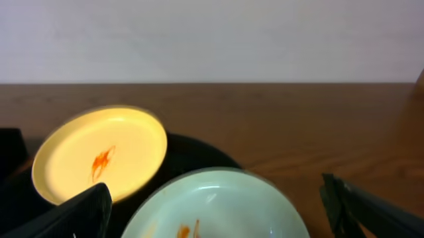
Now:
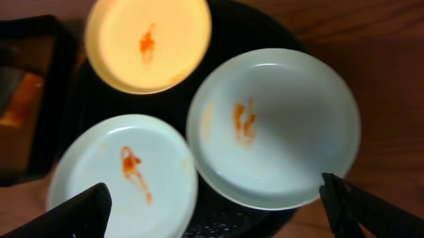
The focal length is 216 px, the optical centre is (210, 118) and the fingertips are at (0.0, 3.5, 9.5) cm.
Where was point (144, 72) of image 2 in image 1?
[87, 185]
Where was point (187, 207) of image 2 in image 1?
out of view
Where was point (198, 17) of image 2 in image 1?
[157, 142]
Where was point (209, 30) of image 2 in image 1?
[164, 153]
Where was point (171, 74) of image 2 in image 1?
[117, 189]
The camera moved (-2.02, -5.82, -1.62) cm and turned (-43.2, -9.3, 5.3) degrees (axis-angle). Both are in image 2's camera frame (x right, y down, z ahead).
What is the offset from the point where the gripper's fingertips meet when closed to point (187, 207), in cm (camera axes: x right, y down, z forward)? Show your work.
Same point in image 1: out of view, so can't triangulate
Estimated depth ≈ 24.6 cm
Right of the camera = (x - centre x) * depth / focal length = (187 - 210) * 24.6 / 216 = -2.6 cm
Down from the camera = (y - centre y) * depth / focal length = (207 - 118) * 24.6 / 216 = 10.1 cm
Offset = (right, down, depth) - fingertips = (-2.6, 10.1, 24.6) - (0.0, 3.5, 9.5) = (-2.6, 6.6, 15.1) cm
Would closing now pinch that exact spot? no
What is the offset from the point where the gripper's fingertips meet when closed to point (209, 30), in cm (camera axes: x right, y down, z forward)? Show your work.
Same point in image 1: (164, 153)
Lens distortion: small
Corrected for the turn = (164, 153) rotated by (43.2, 9.3, -5.3) degrees = (192, -23)
Disparity in y = -23 - 30 = -53 px
Pixels from centre = -23 - 118 = -141 px
Depth = (focal length * move down - pixels from centre * move ahead) / disparity = (216 * (-5.82) - (-141) * (-1.62)) / (-53) = (-1257.12 - 228.42) / (-53) = -1485.54 / (-53) = 28.0 cm
Right of the camera = (x - centre x) * depth / focal length = (209 - 210) * 28.0 / 216 = -0.1 cm
Down from the camera = (y - centre y) * depth / focal length = (30 - 118) * 28.0 / 216 = -11.4 cm
Offset = (right, down, depth) - fingertips = (-0.1, -11.4, 28.0) - (0.0, 3.5, 9.5) = (-0.1, -14.9, 18.5) cm
Would closing now pinch that exact spot? no
